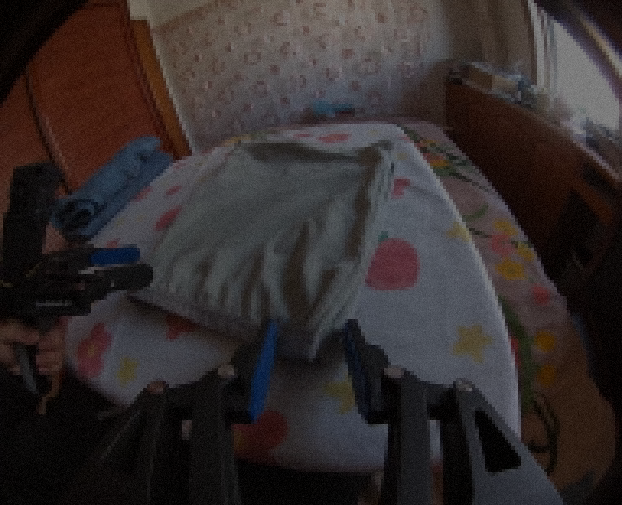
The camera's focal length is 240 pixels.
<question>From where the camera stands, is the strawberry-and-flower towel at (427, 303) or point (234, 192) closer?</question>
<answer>the strawberry-and-flower towel at (427, 303)</answer>
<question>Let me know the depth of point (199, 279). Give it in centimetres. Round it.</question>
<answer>roughly 18 centimeters</answer>
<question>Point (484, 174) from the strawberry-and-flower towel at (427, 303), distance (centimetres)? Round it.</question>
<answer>roughly 177 centimeters</answer>
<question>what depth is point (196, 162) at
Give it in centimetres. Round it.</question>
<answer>roughly 42 centimeters</answer>
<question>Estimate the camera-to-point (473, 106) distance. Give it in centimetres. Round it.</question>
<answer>roughly 114 centimeters</answer>
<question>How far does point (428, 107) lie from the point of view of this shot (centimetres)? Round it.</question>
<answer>roughly 163 centimeters</answer>
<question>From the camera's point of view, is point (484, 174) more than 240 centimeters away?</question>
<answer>no</answer>
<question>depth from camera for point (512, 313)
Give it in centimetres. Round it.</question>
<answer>roughly 37 centimeters</answer>
